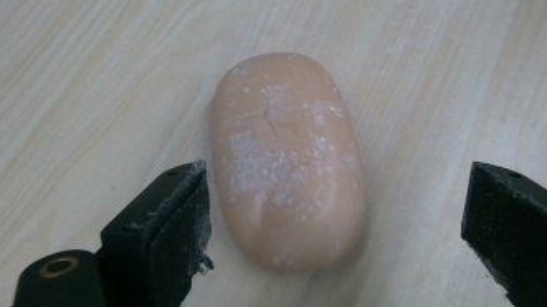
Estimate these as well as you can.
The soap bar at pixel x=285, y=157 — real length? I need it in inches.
3.5 in
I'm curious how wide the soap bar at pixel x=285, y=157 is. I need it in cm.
5.7 cm
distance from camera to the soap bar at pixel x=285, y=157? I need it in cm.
13.4 cm
